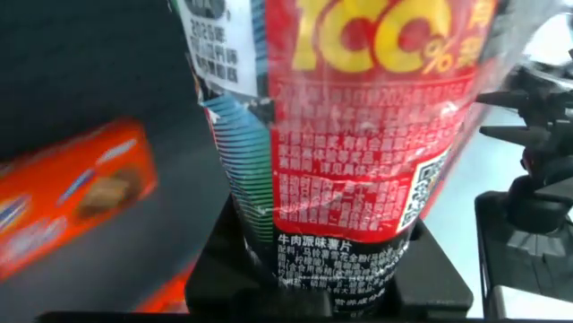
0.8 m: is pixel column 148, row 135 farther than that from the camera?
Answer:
No.
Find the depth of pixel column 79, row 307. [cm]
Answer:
Approximately 27.2 cm.
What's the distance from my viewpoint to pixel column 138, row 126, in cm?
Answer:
Close to 31.7 cm.
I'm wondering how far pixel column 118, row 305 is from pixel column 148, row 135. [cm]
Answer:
About 18.0 cm.
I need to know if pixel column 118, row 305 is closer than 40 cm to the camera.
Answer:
Yes.
